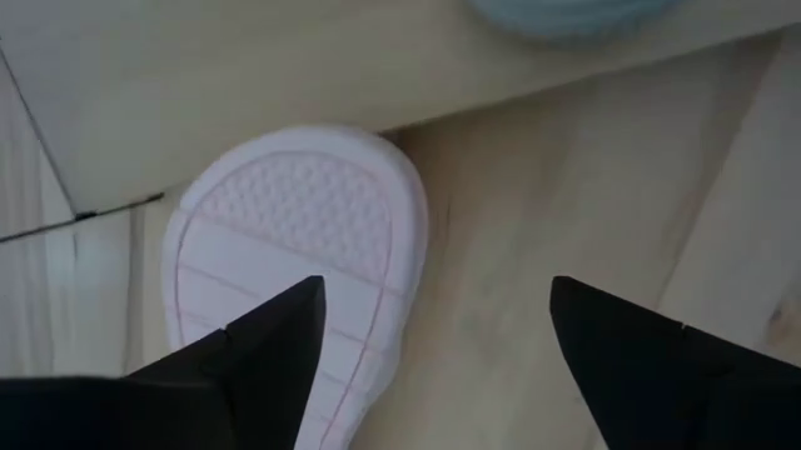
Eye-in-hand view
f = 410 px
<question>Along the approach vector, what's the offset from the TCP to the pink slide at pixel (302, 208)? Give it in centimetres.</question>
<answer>~3.1 centimetres</answer>
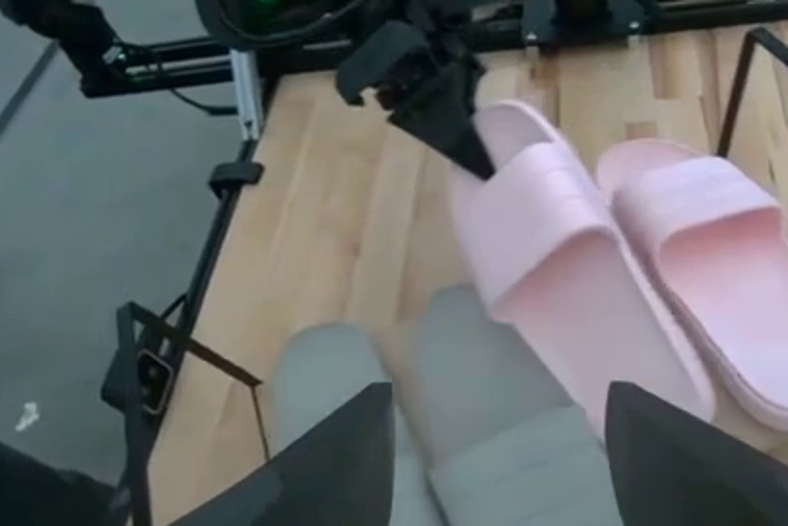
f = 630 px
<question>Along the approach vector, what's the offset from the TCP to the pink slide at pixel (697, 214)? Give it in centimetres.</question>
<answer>~31.9 centimetres</answer>
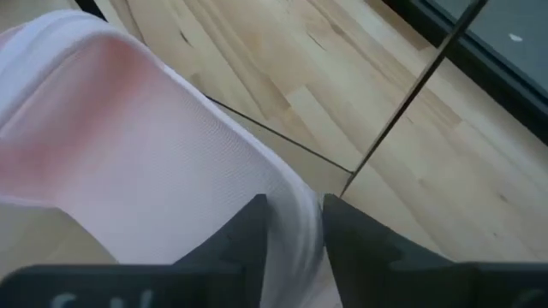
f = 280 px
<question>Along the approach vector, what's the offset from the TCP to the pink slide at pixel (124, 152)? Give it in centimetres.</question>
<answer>~3.0 centimetres</answer>
